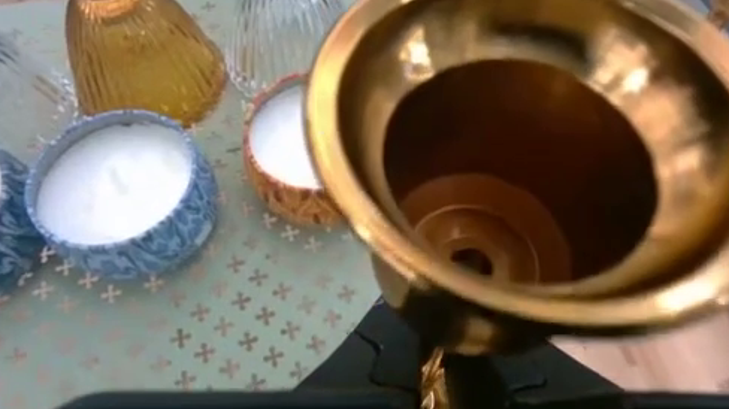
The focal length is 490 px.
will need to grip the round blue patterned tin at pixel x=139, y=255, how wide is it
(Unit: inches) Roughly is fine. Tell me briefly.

About 2 inches, judging by the image.

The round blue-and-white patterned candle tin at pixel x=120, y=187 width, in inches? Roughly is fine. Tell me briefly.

About 2 inches.

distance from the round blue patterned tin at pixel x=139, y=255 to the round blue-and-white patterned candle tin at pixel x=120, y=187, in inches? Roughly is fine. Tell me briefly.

Straight line: 1 inch.

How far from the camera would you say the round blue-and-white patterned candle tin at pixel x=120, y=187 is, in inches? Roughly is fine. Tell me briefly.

I'd say 7 inches.

